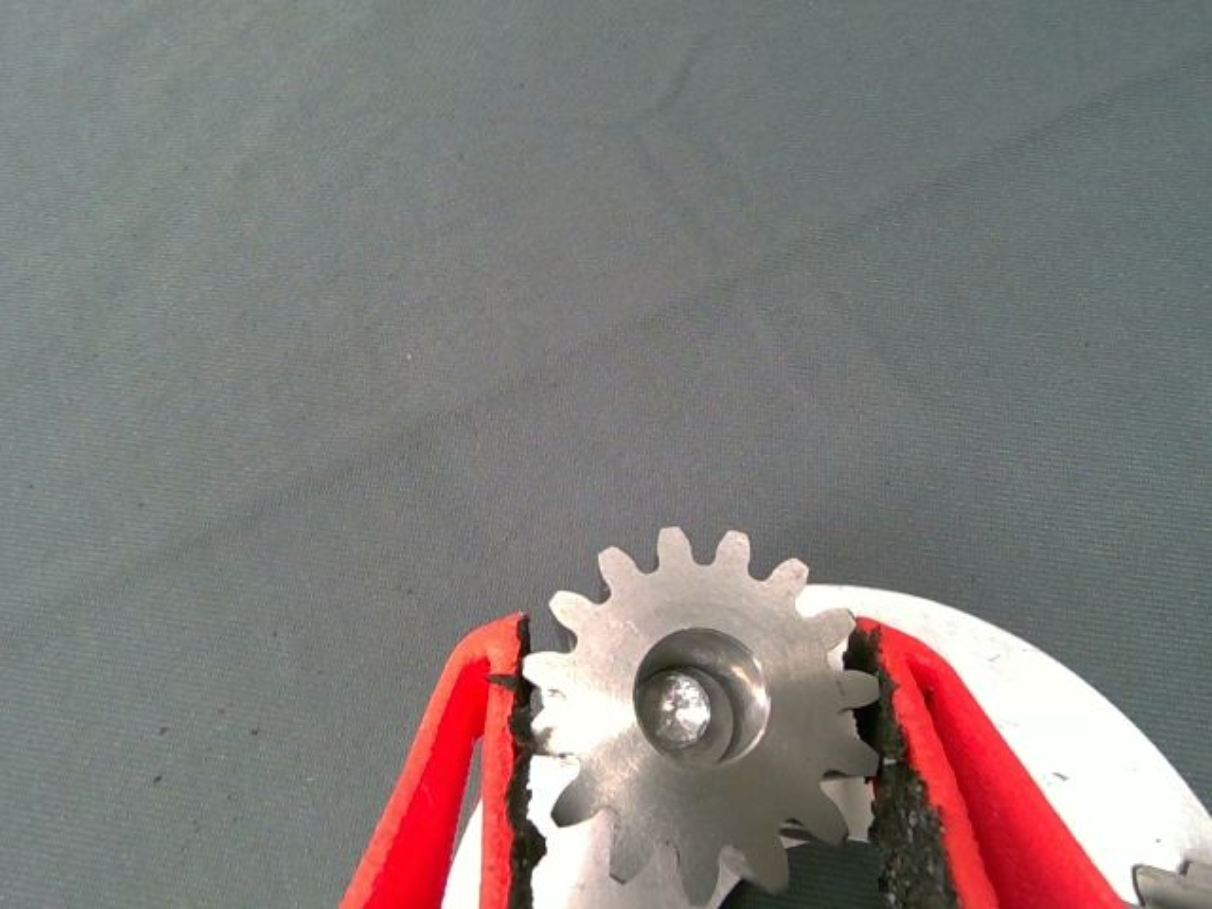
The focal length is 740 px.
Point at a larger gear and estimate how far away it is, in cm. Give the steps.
Pixel: (688, 629)
Opposite edges: (540, 744), (873, 680)
Apparent size = √((873 − 540)² + (744 − 680)²) = 339 px
Real size ≈ 3.7 cm
Distance from the camera = focal length × real size ÷ apparent size = 740 × 3.7 ÷ 339 = 8.1 cm
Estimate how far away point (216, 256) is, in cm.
18.1
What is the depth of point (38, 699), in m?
0.146
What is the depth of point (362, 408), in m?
0.165
